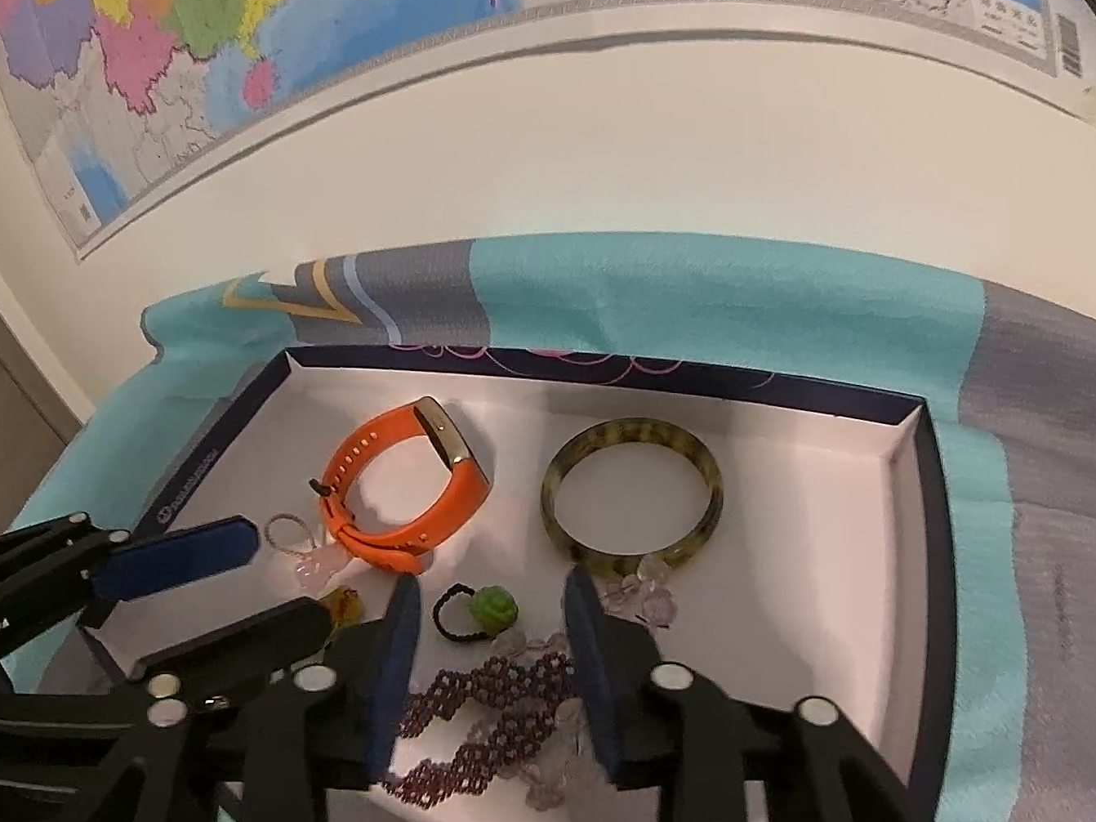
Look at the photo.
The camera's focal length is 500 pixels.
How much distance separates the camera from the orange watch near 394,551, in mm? 162 millimetres
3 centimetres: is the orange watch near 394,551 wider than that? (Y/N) Y
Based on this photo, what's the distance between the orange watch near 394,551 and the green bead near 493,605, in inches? 1.5 inches
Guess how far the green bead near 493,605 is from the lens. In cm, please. 14.6 centimetres
